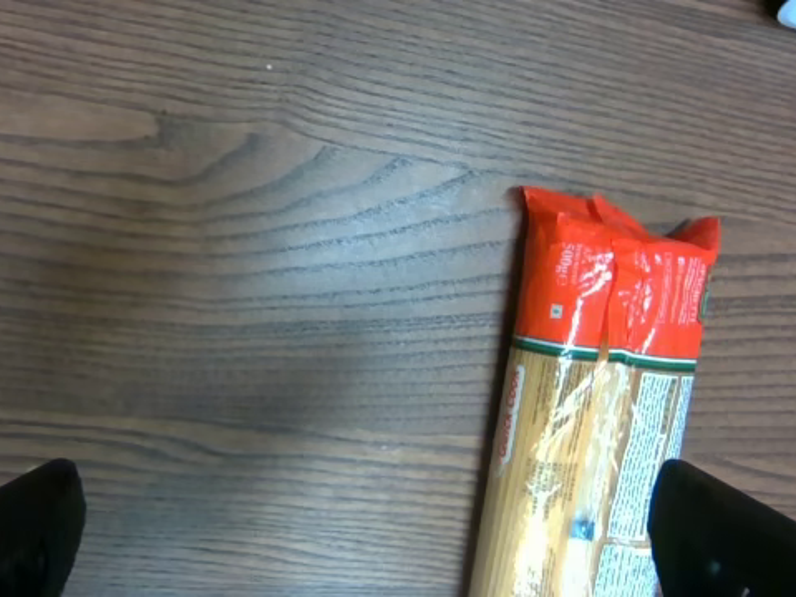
Q: If the camera image were accidentally flipped horizontally once, which side of the gripper would the package be on, left or right?
A: left
Q: Would a sideways shift to the camera's right take the gripper toward or away from the package?
A: toward
